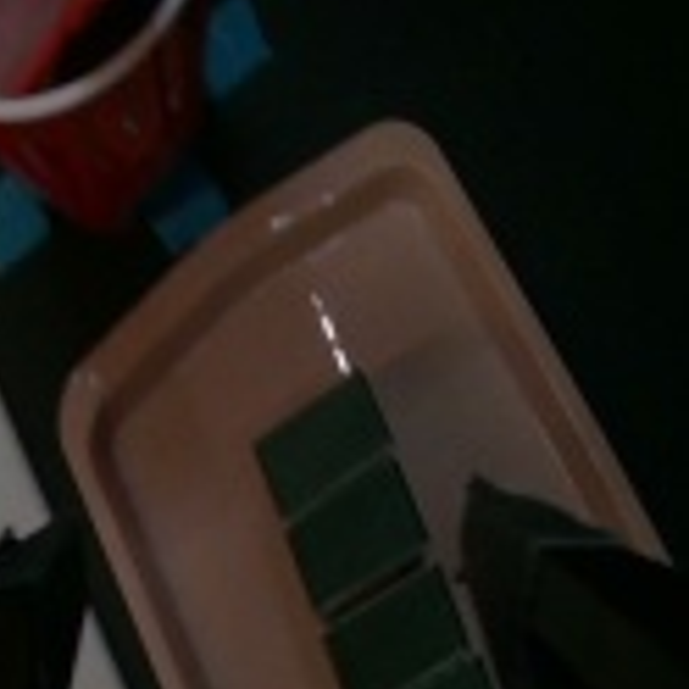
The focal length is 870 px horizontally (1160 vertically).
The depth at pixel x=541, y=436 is 29.9 centimetres.
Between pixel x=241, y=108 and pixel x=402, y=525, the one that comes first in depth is pixel x=402, y=525.
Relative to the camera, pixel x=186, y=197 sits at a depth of 31.5 centimetres.
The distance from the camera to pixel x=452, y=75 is 33.0 centimetres.
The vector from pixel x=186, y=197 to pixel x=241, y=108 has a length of 3.3 centimetres.
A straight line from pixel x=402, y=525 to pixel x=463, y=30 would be 15.1 centimetres long.
